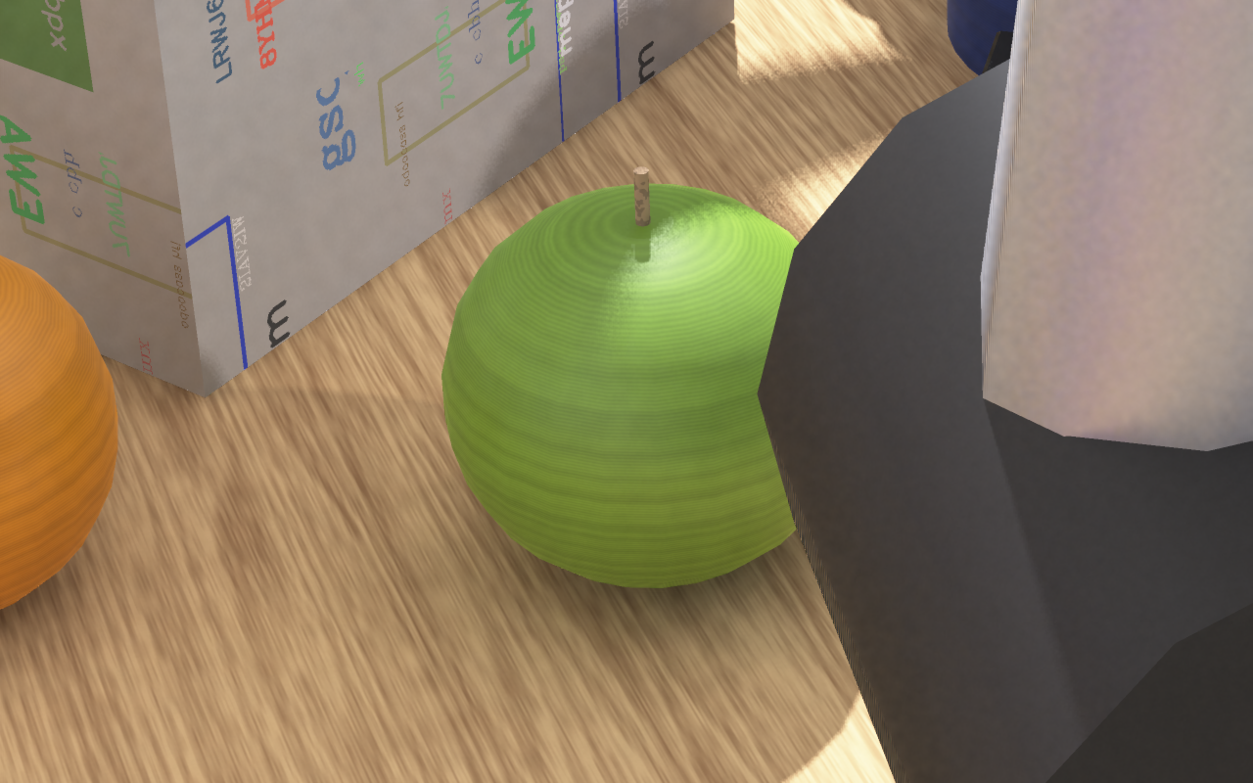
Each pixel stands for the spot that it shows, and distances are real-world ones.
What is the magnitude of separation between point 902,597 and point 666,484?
0.656 ft

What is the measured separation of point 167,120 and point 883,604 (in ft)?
0.927

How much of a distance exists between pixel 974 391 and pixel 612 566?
22.0 centimetres

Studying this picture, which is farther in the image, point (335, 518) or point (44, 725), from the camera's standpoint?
point (335, 518)

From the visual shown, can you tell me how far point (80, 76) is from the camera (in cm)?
63.1

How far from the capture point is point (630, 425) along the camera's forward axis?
0.562 metres

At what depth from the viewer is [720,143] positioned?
0.729 metres

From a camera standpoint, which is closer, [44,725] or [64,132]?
[44,725]

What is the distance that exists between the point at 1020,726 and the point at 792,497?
8.6cm

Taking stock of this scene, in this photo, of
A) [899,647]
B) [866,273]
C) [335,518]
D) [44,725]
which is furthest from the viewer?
[335,518]

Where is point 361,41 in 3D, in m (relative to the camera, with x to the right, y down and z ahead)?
(-0.051, -0.067, 0.661)

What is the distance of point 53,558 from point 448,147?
14.9 centimetres

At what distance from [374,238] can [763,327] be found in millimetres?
139

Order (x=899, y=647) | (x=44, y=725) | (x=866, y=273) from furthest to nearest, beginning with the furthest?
(x=44, y=725), (x=866, y=273), (x=899, y=647)

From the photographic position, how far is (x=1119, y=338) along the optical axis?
339mm

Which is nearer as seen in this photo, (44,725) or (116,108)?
(44,725)

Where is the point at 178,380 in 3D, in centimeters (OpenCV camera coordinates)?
(-8.6, -0.2, 65.8)

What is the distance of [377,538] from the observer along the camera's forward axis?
0.618 m

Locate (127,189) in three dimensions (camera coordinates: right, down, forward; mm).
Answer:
(-93, -38, 639)

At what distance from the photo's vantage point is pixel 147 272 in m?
0.648

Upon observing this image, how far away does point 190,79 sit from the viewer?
622 millimetres

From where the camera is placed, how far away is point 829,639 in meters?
0.590

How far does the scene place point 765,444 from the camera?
0.568m
